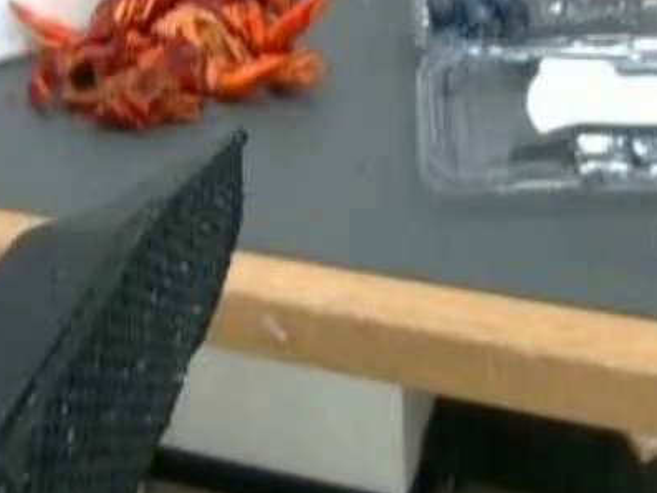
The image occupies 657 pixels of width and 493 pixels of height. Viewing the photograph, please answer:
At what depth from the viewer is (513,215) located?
363 mm

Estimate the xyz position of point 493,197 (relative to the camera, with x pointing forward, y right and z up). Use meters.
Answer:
(0.377, 0.080, 0.016)

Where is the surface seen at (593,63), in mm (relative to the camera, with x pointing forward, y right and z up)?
(411, 143, 73)

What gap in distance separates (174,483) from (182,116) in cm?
106.8

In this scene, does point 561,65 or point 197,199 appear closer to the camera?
point 197,199

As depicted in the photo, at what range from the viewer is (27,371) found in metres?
0.09

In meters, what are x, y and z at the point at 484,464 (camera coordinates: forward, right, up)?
(1.304, 0.255, -0.265)

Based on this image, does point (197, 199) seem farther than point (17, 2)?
No

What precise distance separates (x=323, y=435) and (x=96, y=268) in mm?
1239

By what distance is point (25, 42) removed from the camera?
0.56 metres

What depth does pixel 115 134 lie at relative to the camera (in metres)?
0.47

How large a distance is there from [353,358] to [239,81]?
0.19 m

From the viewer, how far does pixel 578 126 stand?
378mm

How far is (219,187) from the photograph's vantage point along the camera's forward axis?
12.2cm

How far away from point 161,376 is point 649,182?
30.9 cm

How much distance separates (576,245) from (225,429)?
3.647 ft

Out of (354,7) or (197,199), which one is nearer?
(197,199)

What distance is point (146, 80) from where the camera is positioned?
463 mm

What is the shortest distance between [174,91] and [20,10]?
0.442ft

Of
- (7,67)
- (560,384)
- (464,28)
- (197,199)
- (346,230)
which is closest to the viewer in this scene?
(197,199)

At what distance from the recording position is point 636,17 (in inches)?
19.74

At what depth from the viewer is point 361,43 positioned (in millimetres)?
548

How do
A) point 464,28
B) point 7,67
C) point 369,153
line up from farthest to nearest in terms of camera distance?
point 7,67 → point 464,28 → point 369,153
